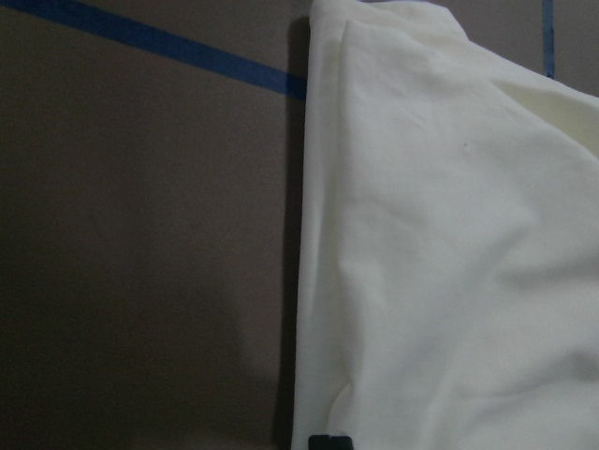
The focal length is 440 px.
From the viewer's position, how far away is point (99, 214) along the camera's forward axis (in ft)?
0.483

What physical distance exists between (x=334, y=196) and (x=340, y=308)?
1.78 inches

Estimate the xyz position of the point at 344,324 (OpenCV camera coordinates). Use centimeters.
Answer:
(1.7, 3.7, 16.8)

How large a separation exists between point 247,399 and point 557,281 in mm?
164

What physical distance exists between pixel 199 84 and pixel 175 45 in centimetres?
1.7

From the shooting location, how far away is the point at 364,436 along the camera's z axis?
0.534 ft

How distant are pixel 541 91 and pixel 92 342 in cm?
24.9

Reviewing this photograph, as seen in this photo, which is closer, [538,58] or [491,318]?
[491,318]

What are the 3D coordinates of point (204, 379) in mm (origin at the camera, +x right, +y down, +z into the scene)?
(-34, 54, 156)

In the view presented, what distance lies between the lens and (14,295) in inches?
5.31

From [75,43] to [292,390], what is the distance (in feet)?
0.487

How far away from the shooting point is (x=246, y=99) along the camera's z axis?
0.568ft

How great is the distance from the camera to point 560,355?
0.689 ft

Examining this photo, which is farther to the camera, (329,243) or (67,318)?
(329,243)

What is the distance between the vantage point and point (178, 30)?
0.166 metres

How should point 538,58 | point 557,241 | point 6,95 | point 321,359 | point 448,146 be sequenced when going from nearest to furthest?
point 6,95
point 321,359
point 448,146
point 557,241
point 538,58

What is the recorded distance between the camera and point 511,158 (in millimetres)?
215

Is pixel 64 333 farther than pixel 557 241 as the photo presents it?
No

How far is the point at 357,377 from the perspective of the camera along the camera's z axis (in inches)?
6.56

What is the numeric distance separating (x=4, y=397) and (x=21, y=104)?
0.301 feet

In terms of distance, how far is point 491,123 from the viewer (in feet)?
0.697

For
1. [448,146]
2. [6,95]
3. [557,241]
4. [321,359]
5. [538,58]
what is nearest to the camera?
[6,95]

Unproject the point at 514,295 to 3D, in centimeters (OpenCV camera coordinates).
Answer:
(10.2, 3.2, 20.6)
